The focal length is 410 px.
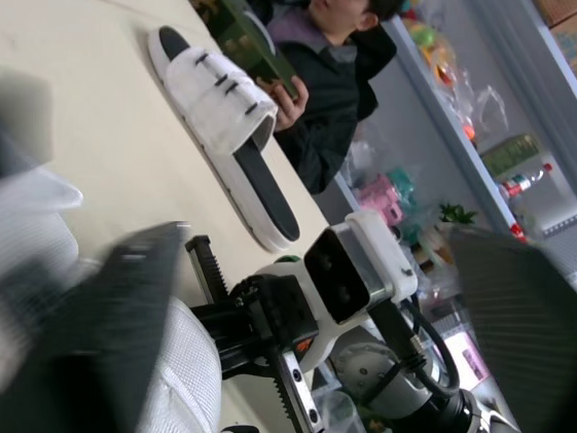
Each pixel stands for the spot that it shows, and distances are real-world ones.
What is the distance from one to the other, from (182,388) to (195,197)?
223mm

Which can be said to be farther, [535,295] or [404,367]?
[404,367]

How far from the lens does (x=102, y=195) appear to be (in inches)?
9.11

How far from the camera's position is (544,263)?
8.0 centimetres

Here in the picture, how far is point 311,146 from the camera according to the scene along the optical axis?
97.5 cm

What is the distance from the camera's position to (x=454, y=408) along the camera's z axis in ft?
0.97

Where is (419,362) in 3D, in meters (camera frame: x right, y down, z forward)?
(0.061, 0.068, 0.191)

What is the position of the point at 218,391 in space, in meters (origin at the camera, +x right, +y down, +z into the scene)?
(-0.027, 0.068, 0.158)

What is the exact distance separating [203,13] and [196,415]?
0.69 m

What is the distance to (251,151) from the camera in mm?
442

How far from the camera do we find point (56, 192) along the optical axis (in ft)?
0.38

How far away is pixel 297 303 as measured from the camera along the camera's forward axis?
0.709 feet

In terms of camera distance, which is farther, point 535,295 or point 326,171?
point 326,171

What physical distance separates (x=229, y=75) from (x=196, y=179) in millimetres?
109

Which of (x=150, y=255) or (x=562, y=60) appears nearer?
(x=150, y=255)

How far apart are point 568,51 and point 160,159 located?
139.8cm

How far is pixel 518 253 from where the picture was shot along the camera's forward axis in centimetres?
8.3

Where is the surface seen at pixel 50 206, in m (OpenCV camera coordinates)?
(-0.067, -0.003, 0.112)

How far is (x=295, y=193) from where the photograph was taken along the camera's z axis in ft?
2.18

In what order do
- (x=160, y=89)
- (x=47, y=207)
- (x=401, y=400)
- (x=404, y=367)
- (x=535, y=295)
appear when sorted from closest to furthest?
(x=535, y=295), (x=47, y=207), (x=404, y=367), (x=401, y=400), (x=160, y=89)

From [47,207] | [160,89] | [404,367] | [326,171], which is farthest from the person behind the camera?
[326,171]

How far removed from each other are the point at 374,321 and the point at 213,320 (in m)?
0.08

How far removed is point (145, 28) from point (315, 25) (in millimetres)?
637
